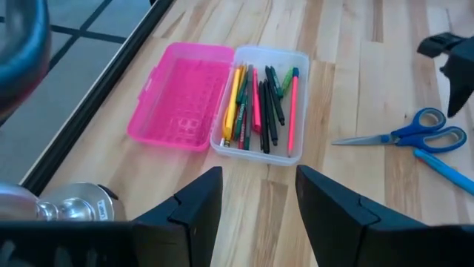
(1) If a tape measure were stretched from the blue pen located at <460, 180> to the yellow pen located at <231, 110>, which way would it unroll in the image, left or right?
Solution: Left
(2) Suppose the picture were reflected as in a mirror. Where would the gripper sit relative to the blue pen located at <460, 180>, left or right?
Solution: Right
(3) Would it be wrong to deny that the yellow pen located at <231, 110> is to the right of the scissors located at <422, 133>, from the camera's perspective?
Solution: No
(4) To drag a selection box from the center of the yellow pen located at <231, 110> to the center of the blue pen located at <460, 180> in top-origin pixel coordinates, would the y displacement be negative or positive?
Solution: Positive
